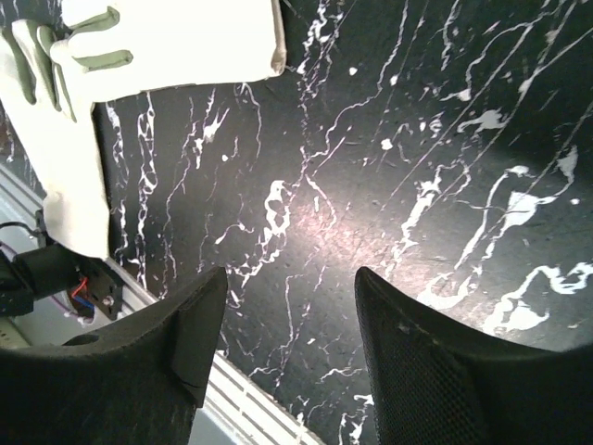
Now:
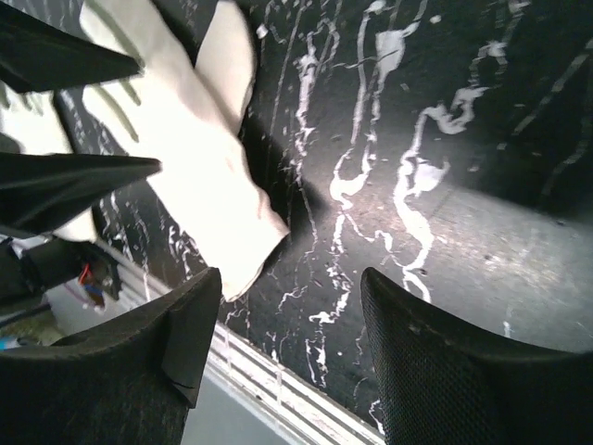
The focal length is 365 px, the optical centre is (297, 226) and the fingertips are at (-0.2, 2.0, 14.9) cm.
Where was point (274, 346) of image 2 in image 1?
[303, 409]
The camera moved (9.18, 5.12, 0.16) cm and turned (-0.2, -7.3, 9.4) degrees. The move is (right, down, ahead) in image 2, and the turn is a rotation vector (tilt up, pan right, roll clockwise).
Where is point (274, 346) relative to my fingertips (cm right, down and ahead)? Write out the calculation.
Same point in image 1: (303, 409)
Lens distortion: small
Corrected for the turn = (303, 409) rotated by (0.2, 7.3, -9.4) degrees = (380, 403)
Parallax in x = 380 − 274 = 106 px
Pixels from centre = 380 − 297 = 83 px
Depth = (focal length × move right − pixels from centre × move ahead) ÷ parallax = (365 × 9.18 − 83 × 0.16) ÷ 106 = (3350.7 − 13.28) ÷ 106 = 3337.42 ÷ 106 = 31.5 cm
Right of the camera = (x − centre x) × depth ÷ focal length = (274 − 297) × 31.5 ÷ 365 = -2.0 cm
Down from the camera = (y − centre y) × depth ÷ focal length = (346 − 226) × 31.5 ÷ 365 = 10.4 cm
Offset = (right, down, depth) − fingertips = (-2.0, 10.4, 31.5) − (-0.2, 2.0, 14.9) = (-1.8, 8.4, 16.6) cm
Would the fingertips close on that exact spot? no
